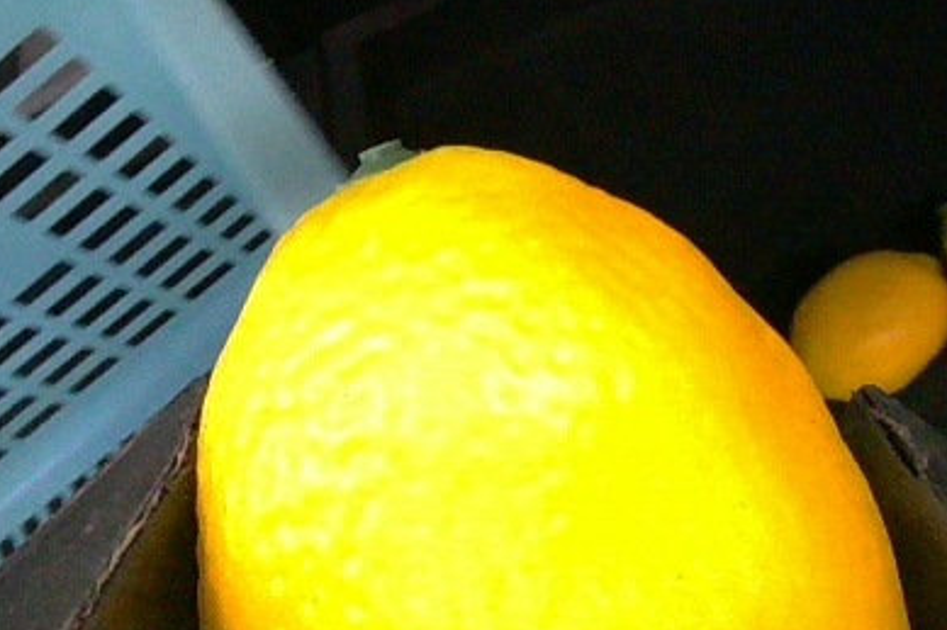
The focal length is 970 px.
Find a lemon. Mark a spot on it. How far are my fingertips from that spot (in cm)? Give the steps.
Where the fingertips would meet: pixel (537, 419), depth ≈ 10.0 cm
Lemon: pixel (875, 322), depth ≈ 47.2 cm
Ahead = object depth - fingertip depth = 47.2 - 10.0 = 37.2 cm
Right of the fingertips ≈ 19.4 cm
Down from the fingertips ≈ 3.7 cm
Distance = √(ahead² + right² + down²) = √(37.2² + 19.4² + 3.7²) = 42.1 cm
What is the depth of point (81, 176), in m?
0.315
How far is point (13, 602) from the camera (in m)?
0.067
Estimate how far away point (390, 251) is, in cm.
8.0
